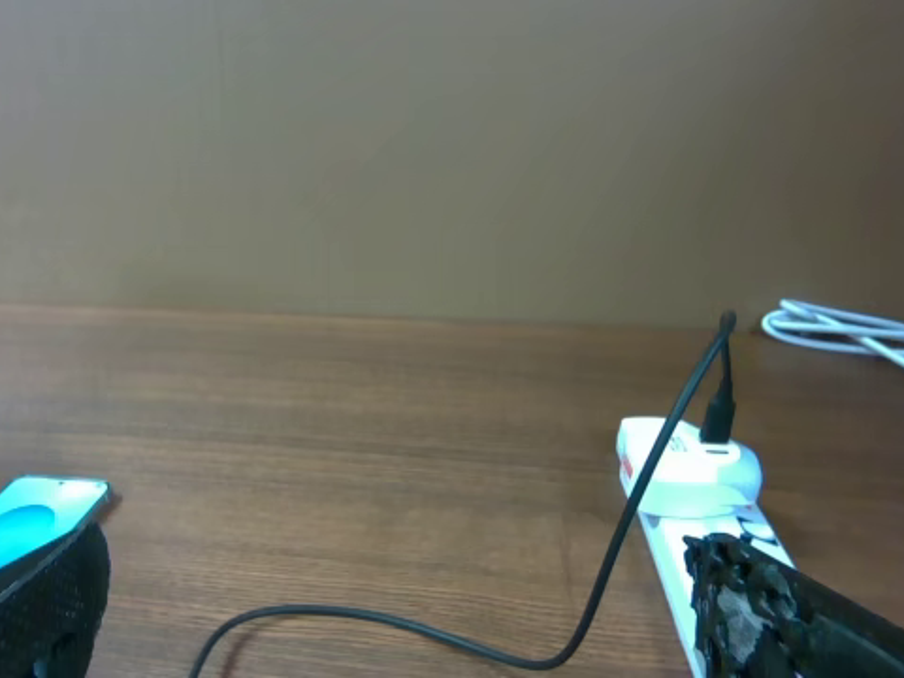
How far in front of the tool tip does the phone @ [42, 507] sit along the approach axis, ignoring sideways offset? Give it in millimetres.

I'd say 216 millimetres.

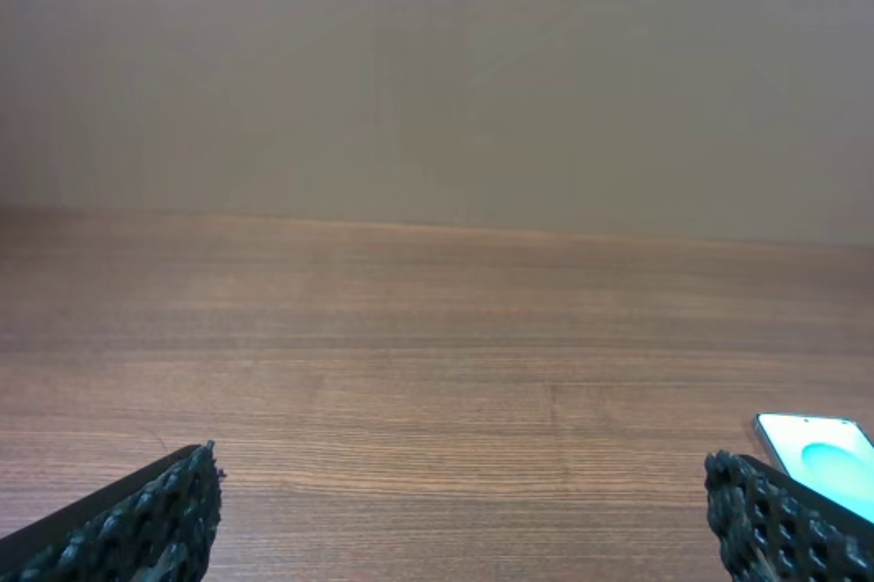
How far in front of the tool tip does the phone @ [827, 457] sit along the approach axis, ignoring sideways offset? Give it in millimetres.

I'd say 183 millimetres.

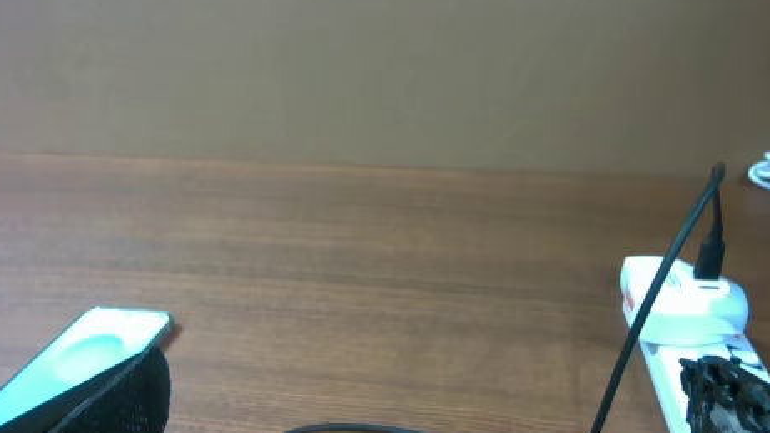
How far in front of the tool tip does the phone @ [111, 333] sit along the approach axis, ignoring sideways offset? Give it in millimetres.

I'd say 219 millimetres.

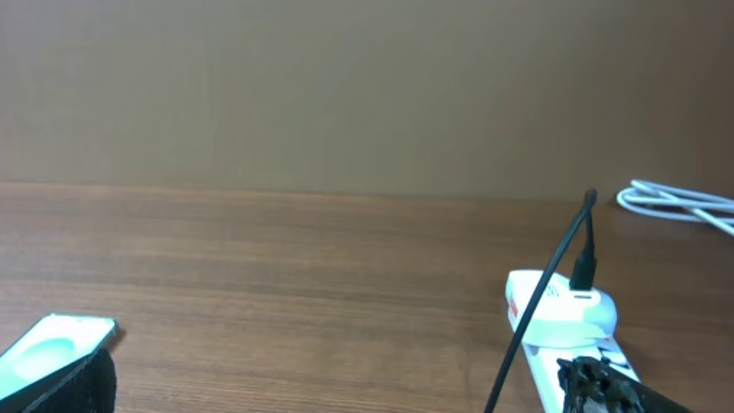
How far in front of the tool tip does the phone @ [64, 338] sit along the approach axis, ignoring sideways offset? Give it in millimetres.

I'd say 217 millimetres.

